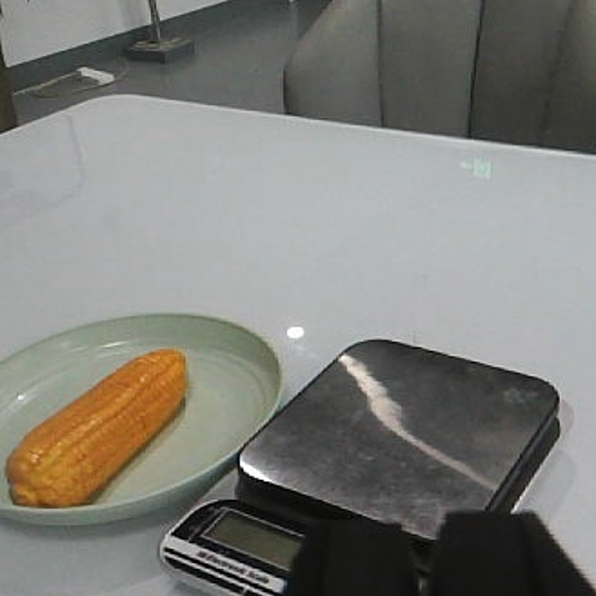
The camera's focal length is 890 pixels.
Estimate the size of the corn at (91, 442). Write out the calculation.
True span ≈ 12.3 cm
Opposite edges: (12, 499), (185, 376)
Apparent span = √((185 - 12)² + (499 - 376)²) = 212 px
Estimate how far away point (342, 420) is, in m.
0.483
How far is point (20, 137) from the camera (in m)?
1.053
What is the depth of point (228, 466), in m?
0.475
